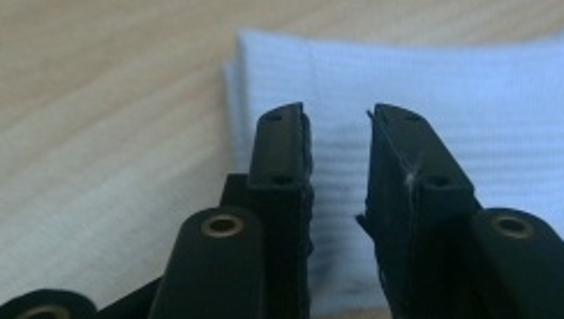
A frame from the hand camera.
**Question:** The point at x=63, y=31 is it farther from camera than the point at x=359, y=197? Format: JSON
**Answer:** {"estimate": true}

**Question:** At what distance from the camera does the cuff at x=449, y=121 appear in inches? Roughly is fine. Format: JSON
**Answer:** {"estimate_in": 6}

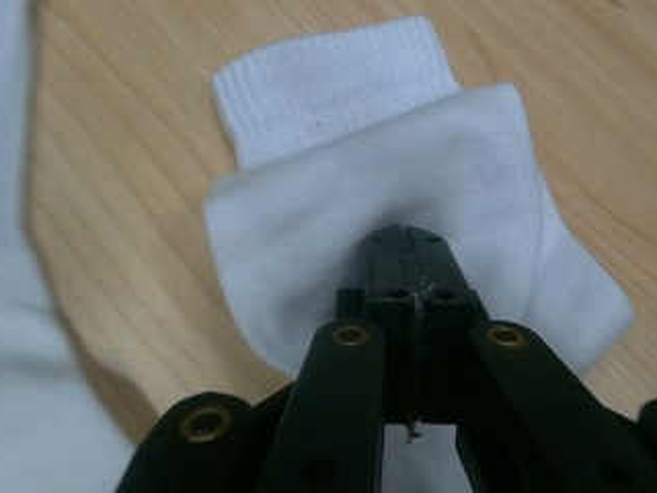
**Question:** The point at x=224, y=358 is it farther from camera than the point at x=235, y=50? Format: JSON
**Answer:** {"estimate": false}

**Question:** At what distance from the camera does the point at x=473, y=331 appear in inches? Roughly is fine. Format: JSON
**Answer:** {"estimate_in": 3}

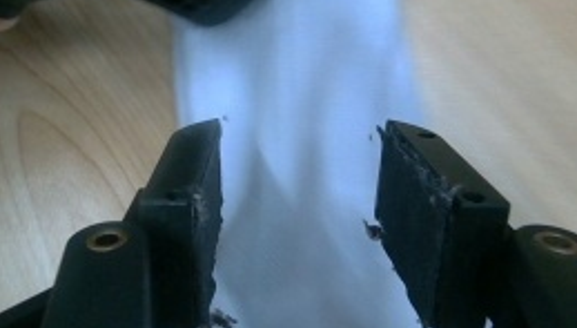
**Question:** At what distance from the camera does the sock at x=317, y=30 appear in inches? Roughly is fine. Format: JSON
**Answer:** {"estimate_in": 6}

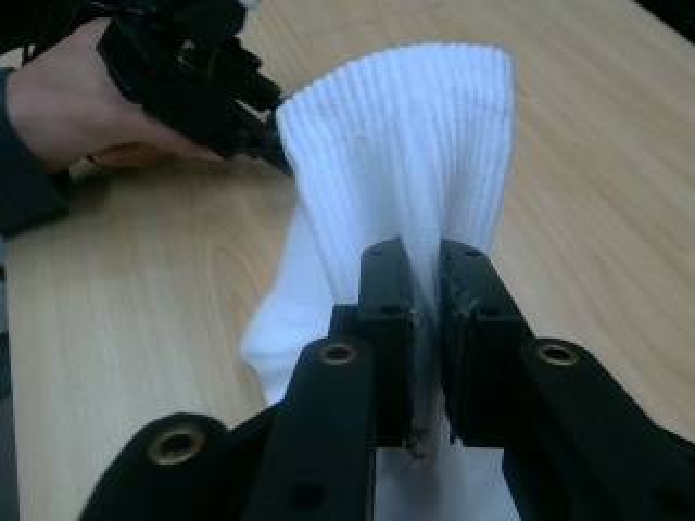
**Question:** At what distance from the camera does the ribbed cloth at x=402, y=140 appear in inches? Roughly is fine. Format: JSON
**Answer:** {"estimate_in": 4}

